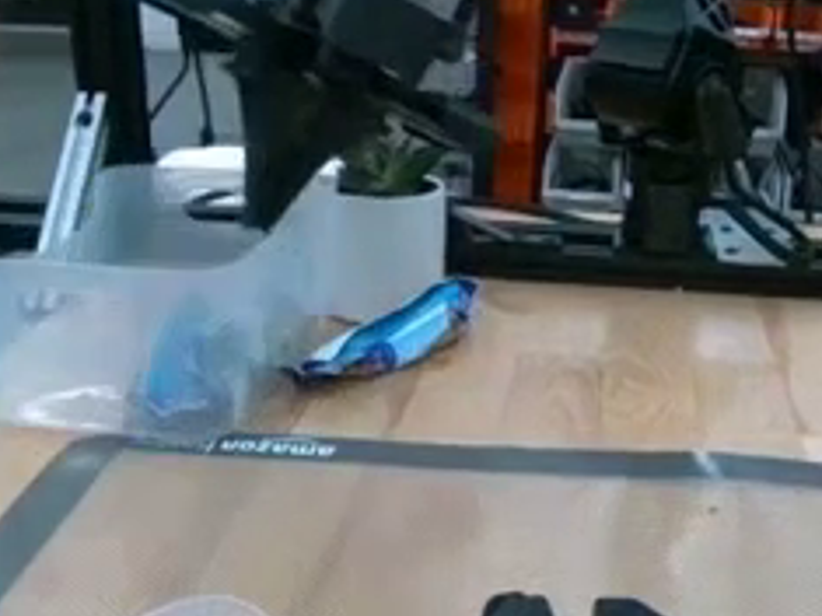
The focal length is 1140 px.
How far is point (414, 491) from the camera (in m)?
0.489
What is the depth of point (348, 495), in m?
0.485
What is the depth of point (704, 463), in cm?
52.2
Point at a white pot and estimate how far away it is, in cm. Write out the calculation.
Location: (376, 250)
Edge pixels: (323, 250), (442, 250)
Apparent span = 442 - 323 = 119 px
True span ≈ 7.0 cm
Distance from the camera = focal length * true span / apparent span = 1140 * 7.0 / 119 = 67.1 cm
